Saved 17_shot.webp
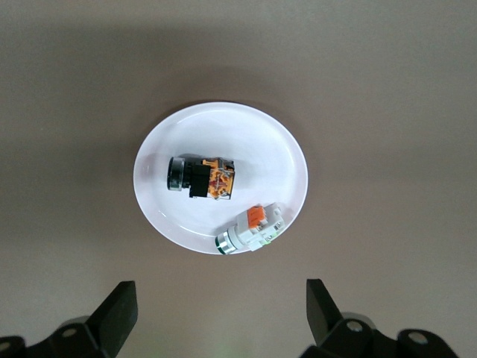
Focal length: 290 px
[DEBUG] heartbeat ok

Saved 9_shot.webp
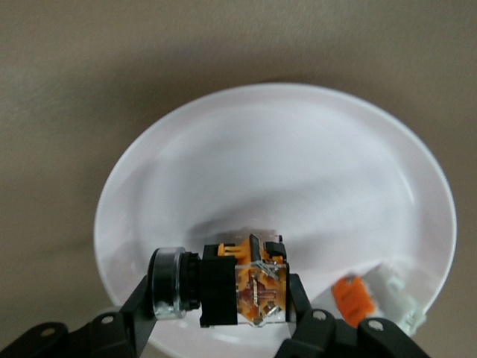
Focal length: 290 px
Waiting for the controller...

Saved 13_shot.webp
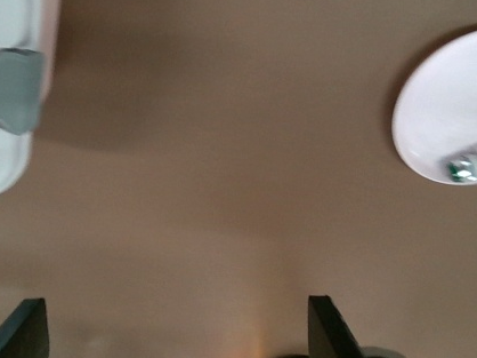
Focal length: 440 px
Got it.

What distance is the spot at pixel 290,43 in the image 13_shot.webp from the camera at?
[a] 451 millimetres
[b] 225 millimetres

[a] 451 millimetres

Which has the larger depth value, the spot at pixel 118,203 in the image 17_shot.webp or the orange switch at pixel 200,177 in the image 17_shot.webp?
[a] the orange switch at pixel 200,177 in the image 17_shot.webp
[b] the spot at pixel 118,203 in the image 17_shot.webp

[b] the spot at pixel 118,203 in the image 17_shot.webp

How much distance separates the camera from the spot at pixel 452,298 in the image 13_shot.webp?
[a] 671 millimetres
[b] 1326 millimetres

[a] 671 millimetres

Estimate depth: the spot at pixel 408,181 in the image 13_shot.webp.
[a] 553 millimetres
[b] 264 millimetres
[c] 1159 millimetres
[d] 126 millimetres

[a] 553 millimetres

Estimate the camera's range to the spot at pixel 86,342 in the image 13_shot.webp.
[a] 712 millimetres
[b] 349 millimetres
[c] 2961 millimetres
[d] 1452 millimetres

[a] 712 millimetres

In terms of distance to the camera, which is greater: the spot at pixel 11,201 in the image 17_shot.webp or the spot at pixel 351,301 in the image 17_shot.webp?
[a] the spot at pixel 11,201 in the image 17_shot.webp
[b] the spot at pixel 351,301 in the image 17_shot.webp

[b] the spot at pixel 351,301 in the image 17_shot.webp

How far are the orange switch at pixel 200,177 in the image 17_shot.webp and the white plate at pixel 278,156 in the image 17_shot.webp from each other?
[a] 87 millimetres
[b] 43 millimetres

[a] 87 millimetres

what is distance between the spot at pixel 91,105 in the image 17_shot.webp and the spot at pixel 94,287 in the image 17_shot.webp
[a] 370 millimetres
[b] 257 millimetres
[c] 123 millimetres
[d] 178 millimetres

[b] 257 millimetres

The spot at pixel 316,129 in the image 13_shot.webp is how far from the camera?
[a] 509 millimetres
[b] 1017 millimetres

[a] 509 millimetres

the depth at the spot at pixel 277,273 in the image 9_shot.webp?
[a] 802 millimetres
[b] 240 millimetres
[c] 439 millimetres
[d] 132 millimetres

[d] 132 millimetres

